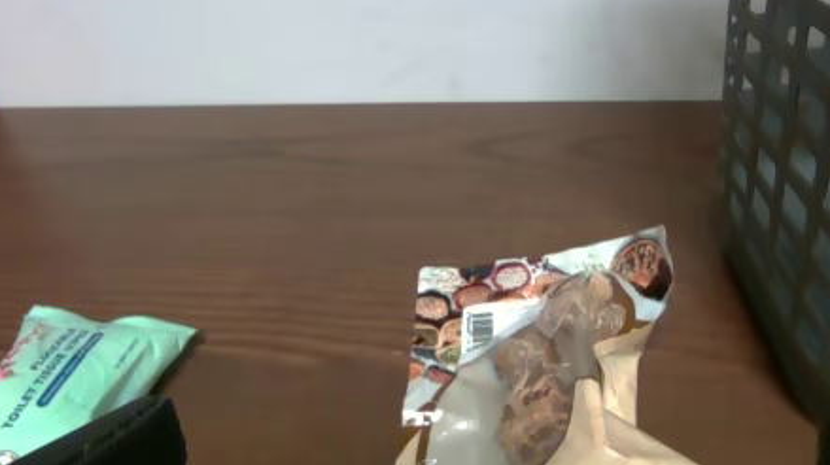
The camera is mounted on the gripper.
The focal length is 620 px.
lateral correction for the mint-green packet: left
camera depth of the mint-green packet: 0.286 m
